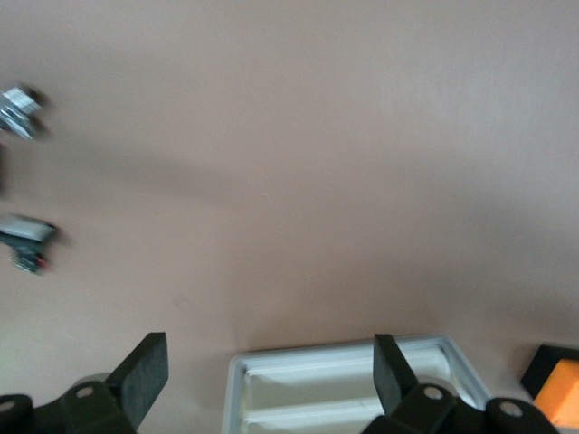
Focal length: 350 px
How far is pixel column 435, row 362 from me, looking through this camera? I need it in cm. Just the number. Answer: 44.7
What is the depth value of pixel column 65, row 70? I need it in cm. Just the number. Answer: 32.9
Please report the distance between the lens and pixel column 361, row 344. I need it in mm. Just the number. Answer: 455
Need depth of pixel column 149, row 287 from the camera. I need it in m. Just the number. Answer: 0.424
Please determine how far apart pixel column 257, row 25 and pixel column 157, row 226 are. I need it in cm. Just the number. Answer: 23.2
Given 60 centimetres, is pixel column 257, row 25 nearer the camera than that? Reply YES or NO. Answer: YES
